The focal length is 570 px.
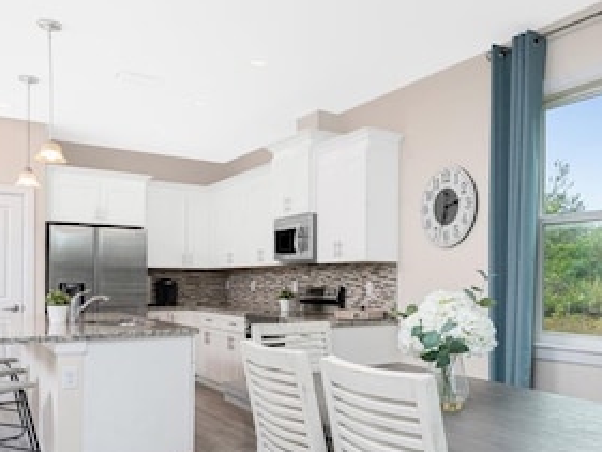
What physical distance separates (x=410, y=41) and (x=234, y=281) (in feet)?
14.9

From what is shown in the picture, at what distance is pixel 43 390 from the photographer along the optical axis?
3820 mm

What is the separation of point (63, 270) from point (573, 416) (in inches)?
217

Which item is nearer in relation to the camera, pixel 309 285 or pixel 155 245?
pixel 309 285

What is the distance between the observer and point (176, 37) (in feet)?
13.0

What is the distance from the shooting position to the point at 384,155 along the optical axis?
4.58 metres

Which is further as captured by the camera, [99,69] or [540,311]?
[99,69]

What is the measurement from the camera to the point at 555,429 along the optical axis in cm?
161

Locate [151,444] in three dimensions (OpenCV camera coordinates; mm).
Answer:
(-859, 1318, 3520)

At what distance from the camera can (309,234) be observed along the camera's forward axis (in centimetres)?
513

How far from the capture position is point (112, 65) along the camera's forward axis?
178 inches

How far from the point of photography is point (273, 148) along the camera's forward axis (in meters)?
5.75

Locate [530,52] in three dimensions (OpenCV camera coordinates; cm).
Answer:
(142, -106, 339)

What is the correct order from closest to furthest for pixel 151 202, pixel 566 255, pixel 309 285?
pixel 566 255 → pixel 309 285 → pixel 151 202

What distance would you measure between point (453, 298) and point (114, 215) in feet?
17.5

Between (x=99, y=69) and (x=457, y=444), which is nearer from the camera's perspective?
(x=457, y=444)

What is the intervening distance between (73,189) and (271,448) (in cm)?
504

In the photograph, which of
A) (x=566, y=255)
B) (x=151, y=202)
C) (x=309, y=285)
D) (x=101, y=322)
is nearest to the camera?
(x=566, y=255)

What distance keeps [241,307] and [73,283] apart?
6.24 ft

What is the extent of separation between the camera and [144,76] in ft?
15.4

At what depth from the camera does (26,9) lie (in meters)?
3.72

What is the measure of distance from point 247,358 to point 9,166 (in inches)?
191

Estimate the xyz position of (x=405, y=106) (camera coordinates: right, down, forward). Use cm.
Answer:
(88, -95, 457)
